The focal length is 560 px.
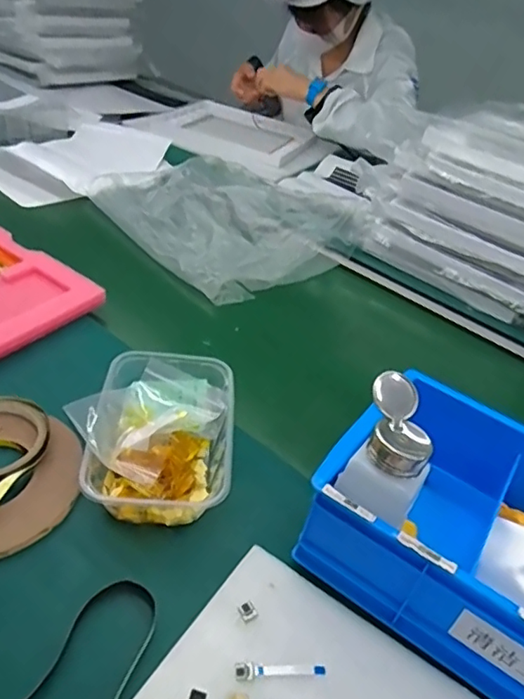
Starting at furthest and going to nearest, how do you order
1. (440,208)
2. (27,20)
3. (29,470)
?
1. (27,20)
2. (440,208)
3. (29,470)

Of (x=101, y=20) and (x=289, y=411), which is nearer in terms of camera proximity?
(x=289, y=411)

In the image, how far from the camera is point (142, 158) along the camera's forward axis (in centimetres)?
119.6

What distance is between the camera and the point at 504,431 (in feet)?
1.619

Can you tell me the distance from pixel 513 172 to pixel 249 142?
0.687 meters

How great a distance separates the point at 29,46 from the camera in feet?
3.937

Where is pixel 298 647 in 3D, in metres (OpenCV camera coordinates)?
(0.025, 0.202, 0.382)

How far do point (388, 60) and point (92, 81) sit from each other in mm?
667

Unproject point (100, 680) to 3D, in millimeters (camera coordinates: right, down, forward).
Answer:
(-104, 214, 364)

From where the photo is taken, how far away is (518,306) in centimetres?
75.6

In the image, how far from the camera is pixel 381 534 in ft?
1.226

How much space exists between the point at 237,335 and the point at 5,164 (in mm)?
556

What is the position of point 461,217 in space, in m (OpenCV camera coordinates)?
(0.290, -0.191, 0.817)

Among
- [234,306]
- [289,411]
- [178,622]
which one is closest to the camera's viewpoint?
[178,622]

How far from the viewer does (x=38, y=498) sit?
1.476 feet

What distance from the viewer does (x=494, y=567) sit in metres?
0.420

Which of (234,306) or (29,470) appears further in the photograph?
(234,306)

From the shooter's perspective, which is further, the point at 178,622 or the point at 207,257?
the point at 207,257

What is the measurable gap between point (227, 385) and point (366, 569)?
19.8 centimetres

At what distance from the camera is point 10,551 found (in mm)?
417

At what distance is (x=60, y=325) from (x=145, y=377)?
0.147 metres

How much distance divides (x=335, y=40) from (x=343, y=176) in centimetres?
29.3

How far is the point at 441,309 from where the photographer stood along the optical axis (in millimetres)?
834
